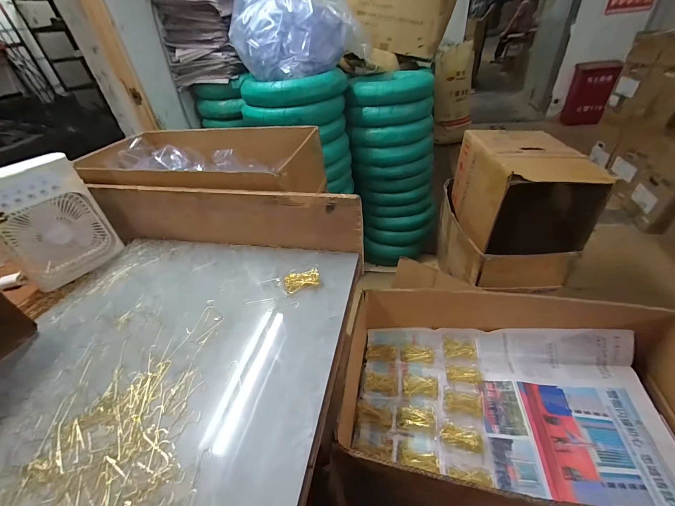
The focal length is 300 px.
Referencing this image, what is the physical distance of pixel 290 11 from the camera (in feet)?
3.724

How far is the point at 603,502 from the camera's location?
0.490 m

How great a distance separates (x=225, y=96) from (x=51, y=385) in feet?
4.488

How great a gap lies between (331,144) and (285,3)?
53.1 centimetres

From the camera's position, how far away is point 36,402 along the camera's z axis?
0.468 meters

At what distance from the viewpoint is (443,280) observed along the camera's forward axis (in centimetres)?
126.4

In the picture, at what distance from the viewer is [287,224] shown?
0.690 m

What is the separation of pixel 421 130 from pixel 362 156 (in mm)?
307

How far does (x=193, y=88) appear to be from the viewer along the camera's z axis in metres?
1.496

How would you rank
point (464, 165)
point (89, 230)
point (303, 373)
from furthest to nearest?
point (464, 165) → point (89, 230) → point (303, 373)

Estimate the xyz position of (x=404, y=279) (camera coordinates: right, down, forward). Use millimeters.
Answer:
(298, 118, 1343)

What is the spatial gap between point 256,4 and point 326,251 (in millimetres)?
1119

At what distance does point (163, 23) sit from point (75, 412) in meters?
1.663

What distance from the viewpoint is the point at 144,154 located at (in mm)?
967

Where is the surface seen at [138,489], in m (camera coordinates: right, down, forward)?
(-0.238, 0.284, 0.363)

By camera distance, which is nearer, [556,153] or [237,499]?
[237,499]

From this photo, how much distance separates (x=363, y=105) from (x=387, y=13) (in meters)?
0.748

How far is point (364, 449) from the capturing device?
0.580 metres

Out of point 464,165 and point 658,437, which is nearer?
point 658,437

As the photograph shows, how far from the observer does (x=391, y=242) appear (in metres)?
1.759

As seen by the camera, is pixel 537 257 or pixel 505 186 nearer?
pixel 505 186

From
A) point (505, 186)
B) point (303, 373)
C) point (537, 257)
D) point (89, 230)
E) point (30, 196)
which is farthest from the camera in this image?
point (537, 257)

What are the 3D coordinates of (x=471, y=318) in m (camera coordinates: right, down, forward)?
(0.327, 0.159, 0.739)
